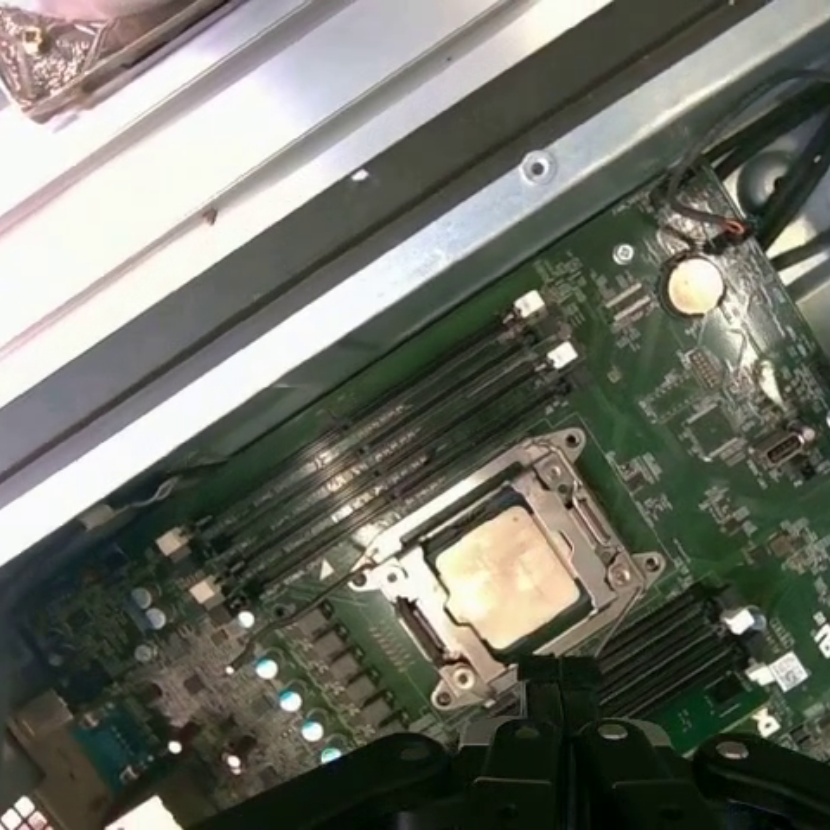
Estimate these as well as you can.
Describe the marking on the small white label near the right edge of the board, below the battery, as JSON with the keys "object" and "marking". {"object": "small white label", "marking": "square matrix-style code"}
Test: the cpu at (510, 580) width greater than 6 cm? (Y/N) N
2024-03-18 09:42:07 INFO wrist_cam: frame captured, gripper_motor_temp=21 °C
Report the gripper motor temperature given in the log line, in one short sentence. The gripper motor temperature was 21 °C.
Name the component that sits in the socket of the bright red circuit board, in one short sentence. The circuit board is actually green, and a processor sits in its socket.
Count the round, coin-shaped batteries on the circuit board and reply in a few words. Just one.
